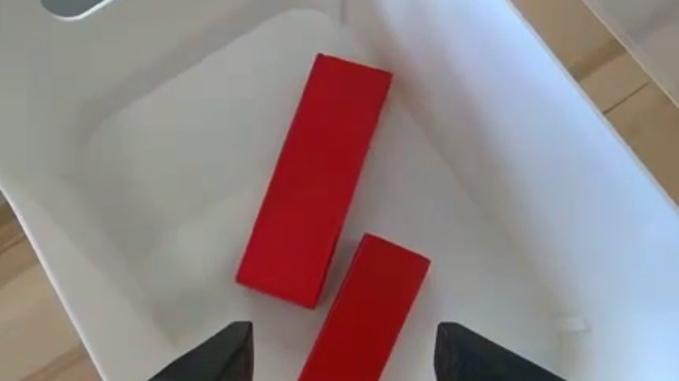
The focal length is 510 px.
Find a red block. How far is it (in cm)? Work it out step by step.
Pixel: (314, 179)
Opposite edges: (274, 296), (353, 62)
Size in the image = √((353 - 274)² + (296 - 62)²) = 247 px
True size ≈ 9.1 cm
Depth = focal length × true size / size in the image = 510 × 9.1 / 247 = 18.8 cm
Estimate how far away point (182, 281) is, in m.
0.196
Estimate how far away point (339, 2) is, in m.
0.198
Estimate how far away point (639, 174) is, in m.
0.110
